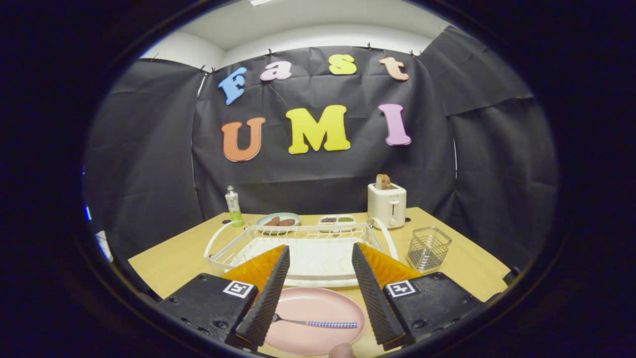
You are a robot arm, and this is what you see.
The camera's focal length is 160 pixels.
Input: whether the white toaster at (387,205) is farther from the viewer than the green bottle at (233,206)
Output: nope
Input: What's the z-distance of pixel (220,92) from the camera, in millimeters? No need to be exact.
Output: 808 mm
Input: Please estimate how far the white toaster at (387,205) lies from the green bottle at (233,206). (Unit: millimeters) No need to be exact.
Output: 630 mm
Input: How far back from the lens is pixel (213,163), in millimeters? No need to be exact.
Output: 840 mm
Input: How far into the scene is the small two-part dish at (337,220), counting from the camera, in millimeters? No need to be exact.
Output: 699 mm
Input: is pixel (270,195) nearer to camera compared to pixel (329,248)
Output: nope
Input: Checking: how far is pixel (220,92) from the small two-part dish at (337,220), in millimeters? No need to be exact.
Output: 1272 mm
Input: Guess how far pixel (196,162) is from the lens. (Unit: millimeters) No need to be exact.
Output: 801 mm
